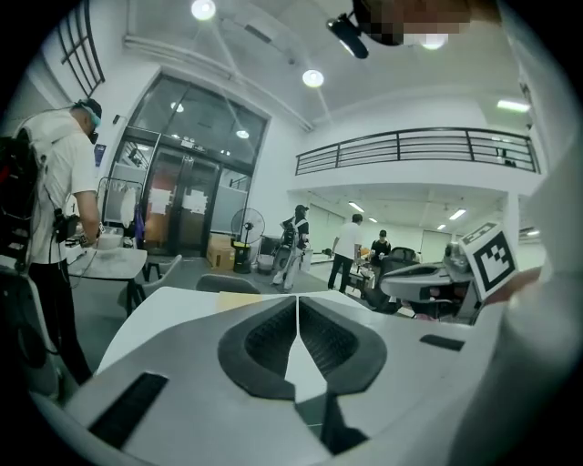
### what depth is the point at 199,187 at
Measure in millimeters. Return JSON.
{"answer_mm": 2815}

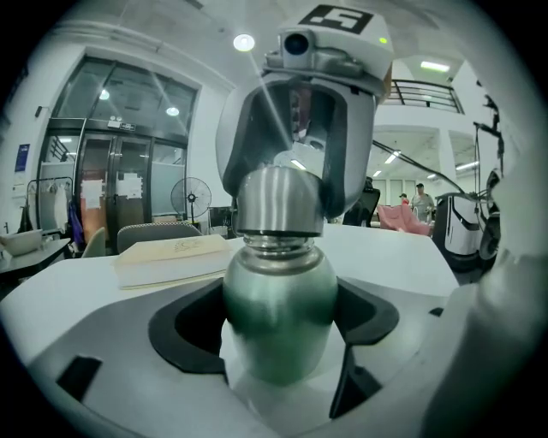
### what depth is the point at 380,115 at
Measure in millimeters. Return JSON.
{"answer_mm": 2118}

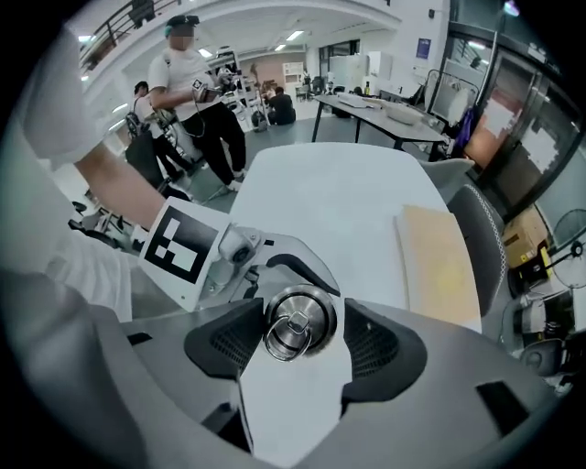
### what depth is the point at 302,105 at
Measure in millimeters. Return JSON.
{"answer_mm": 2370}

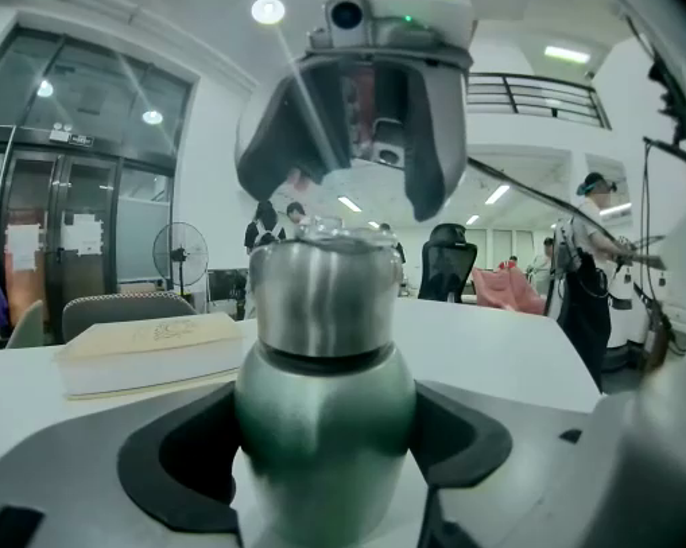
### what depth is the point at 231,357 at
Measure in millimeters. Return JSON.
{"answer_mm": 197}

